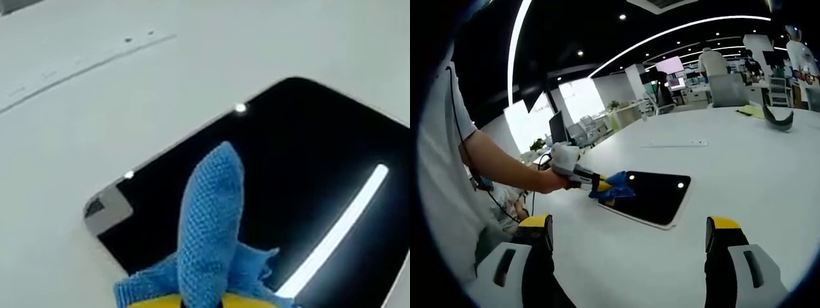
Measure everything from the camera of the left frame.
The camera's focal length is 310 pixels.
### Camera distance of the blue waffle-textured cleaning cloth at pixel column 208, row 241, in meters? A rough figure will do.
0.11 meters

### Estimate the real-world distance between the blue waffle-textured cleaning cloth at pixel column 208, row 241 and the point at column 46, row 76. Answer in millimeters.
300 millimeters

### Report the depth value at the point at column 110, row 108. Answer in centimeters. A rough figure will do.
26 centimeters

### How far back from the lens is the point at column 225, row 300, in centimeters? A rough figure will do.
10 centimeters

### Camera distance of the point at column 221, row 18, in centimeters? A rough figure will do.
43 centimeters

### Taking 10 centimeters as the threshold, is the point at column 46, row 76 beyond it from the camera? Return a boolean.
True

